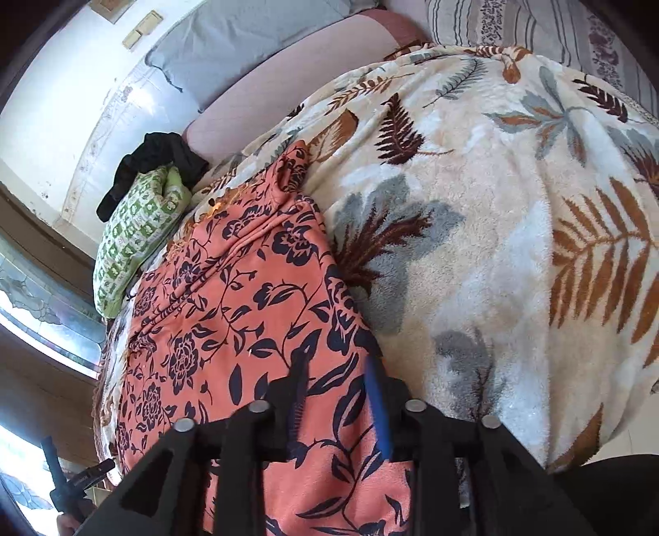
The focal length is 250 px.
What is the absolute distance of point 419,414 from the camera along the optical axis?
72 mm

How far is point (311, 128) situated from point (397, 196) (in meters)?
0.32

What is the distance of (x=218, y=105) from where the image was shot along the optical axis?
1.683ft

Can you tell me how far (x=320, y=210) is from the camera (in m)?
0.26

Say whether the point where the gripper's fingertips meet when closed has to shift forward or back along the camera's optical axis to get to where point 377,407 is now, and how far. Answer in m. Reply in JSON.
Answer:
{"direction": "back", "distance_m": 0.046}

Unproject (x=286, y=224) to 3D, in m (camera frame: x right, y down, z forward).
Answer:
(-0.049, -0.068, 0.251)

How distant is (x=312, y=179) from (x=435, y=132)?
0.16 m

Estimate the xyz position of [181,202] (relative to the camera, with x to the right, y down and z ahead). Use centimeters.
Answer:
(-39.9, -22.9, 54.3)

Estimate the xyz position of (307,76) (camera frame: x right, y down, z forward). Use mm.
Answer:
(-68, -530, 459)

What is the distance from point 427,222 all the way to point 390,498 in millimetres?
184

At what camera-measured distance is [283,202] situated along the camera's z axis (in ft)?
0.87

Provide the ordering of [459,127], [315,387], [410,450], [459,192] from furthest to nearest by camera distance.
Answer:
[459,127] > [459,192] > [315,387] > [410,450]

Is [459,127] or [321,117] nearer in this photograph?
[459,127]

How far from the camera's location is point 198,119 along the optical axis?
550 millimetres

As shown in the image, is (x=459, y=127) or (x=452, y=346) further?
(x=459, y=127)

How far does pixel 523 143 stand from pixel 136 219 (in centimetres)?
78.9

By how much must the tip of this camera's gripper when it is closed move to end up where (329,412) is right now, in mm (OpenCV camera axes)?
(-4, 34, 6)

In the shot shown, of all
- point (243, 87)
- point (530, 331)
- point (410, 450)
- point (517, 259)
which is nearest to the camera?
point (410, 450)

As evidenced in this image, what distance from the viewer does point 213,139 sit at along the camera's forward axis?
21.21 inches

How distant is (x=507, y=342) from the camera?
10.9 centimetres

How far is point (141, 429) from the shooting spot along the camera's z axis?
246 mm

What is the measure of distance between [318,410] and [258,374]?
65 mm

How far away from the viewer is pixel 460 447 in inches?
2.39

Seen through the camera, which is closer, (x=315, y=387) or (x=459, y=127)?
(x=315, y=387)

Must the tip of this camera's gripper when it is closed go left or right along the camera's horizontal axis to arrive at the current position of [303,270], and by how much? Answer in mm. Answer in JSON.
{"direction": "left", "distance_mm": 27}

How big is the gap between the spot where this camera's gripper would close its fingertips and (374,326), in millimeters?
39

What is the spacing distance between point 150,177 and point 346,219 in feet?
2.23
